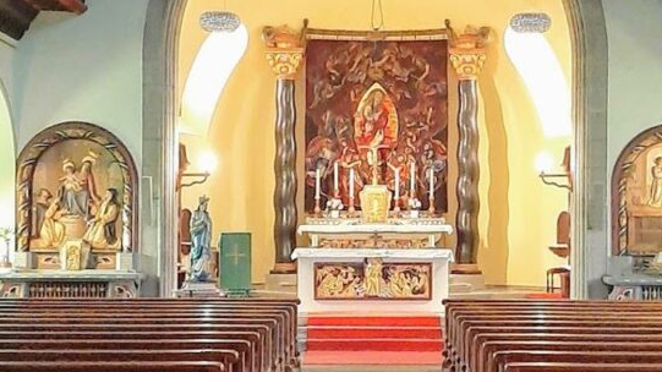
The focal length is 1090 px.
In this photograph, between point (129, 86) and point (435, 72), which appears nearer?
point (129, 86)

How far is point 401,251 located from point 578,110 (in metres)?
3.09

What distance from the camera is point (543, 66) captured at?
19451 millimetres

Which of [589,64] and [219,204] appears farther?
[219,204]

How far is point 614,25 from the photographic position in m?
14.7

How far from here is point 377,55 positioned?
20.5m

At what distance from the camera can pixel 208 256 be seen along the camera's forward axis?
1568 cm

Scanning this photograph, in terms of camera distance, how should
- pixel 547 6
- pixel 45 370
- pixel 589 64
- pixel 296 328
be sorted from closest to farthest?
pixel 45 370 < pixel 296 328 < pixel 589 64 < pixel 547 6

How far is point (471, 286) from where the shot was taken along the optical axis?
18911 mm

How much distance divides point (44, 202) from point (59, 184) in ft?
1.07

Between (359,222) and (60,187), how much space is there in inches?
178

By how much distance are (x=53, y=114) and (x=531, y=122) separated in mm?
9219

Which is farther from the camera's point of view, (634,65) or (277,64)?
(277,64)

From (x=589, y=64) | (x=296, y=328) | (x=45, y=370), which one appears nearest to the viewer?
(x=45, y=370)

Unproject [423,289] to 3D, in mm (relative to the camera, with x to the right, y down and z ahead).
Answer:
(1254, 1394, 14672)

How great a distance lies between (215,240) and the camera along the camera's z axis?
20.3m

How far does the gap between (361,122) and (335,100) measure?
0.67m

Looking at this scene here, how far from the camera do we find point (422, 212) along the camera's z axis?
19.6m

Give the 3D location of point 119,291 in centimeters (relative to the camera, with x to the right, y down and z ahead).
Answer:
(-275, 138, 1435)

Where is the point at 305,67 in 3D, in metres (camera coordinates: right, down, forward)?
(-0.47, -2.20, 20.55)

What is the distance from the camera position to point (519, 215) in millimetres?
20464

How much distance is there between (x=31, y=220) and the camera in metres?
14.9

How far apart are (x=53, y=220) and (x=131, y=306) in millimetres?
5244
